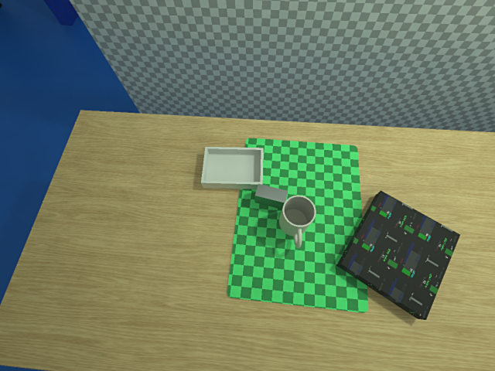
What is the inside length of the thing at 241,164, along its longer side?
Approx. 5.7 inches.
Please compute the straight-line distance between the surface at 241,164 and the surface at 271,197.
Approx. 5.7 inches.
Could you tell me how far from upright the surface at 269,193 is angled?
Approx. 90°.
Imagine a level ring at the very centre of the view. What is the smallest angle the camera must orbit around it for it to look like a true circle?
Approx. 23°.
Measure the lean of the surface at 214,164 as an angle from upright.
Approx. 90°.
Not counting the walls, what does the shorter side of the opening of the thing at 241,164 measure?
Approx. 3.7 inches.
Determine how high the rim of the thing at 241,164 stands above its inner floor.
Approx. 1.1 inches.
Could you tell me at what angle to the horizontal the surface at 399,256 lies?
Approx. 0°.
